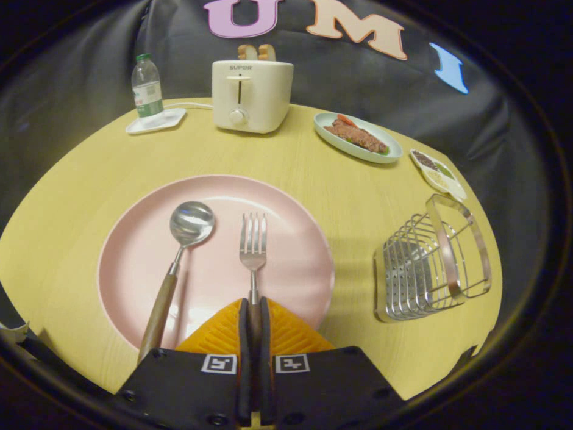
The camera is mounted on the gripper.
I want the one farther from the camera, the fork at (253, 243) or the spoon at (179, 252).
the fork

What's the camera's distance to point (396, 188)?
32 centimeters

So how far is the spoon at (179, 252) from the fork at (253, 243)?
7 centimeters

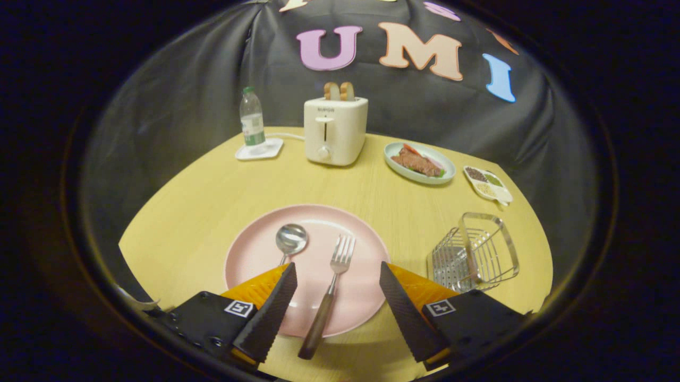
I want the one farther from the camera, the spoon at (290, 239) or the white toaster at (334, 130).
the white toaster

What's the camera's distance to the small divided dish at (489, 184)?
39 centimeters

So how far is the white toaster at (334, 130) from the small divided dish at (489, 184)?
47 centimeters

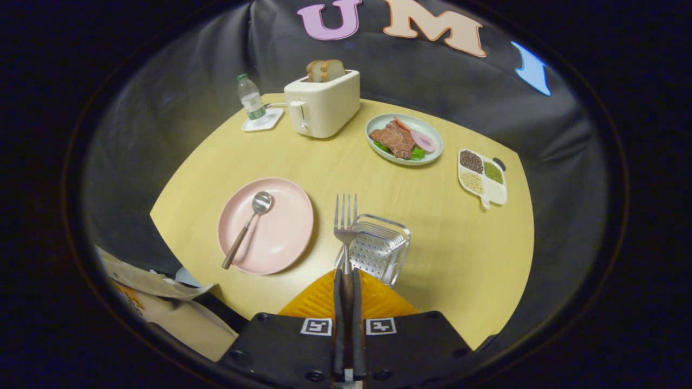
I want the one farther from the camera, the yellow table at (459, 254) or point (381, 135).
point (381, 135)

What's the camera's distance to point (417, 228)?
33 centimeters

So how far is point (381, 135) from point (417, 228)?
27 centimeters

